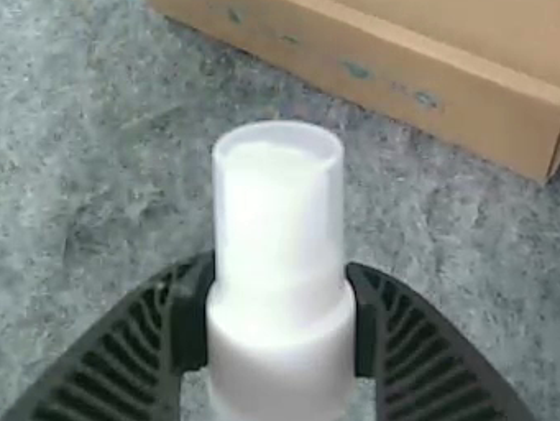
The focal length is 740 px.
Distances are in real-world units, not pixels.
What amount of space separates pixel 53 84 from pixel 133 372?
214 mm

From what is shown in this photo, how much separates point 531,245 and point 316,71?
9.0cm

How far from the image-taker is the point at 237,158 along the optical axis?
0.112m

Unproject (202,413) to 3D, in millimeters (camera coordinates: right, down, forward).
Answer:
(-24, 63, 236)

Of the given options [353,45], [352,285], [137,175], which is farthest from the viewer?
[137,175]

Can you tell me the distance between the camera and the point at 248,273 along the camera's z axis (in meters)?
0.113

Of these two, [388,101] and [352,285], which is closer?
[352,285]

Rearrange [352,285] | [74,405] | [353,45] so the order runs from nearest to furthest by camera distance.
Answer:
[74,405], [352,285], [353,45]

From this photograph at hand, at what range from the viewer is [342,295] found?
12.0 cm

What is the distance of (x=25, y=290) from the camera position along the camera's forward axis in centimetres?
26.3

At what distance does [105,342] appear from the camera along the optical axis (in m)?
0.109

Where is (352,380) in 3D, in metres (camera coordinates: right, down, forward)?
(0.012, 0.028, 0.123)

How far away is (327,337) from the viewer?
0.115 meters

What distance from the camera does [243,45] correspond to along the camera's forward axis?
264 mm

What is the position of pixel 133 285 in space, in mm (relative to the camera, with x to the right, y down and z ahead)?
(-49, 25, 254)

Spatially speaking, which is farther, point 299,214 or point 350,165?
point 350,165

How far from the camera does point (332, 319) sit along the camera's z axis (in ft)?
0.382

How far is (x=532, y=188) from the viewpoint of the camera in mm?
234

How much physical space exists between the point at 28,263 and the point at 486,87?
16.8 cm

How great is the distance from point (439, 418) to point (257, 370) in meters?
0.032

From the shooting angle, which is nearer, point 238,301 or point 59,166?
point 238,301

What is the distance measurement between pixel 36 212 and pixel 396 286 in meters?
0.185
